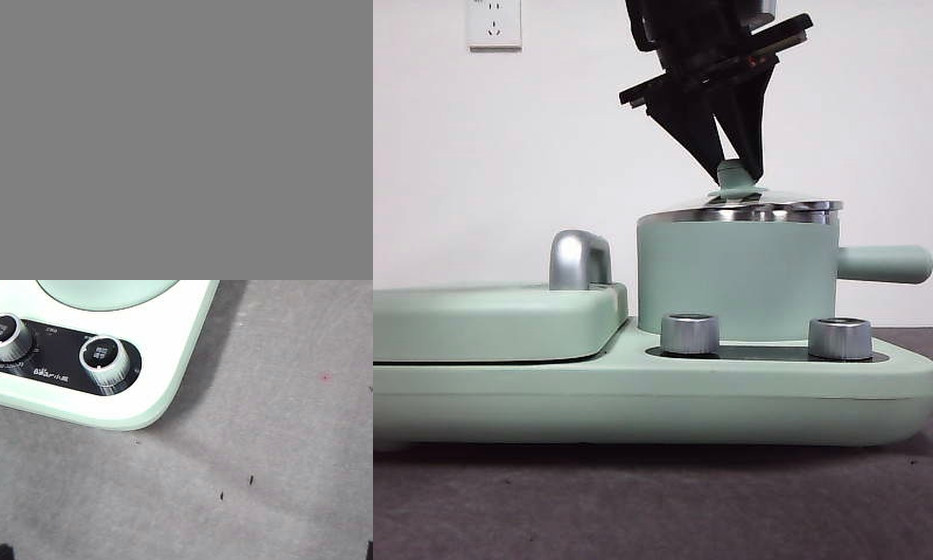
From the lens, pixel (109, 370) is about 34.6 cm away.
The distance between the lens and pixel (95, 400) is 35.5 cm.
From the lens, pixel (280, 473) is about 36.7 cm away.
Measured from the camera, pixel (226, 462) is 37.8 cm away.
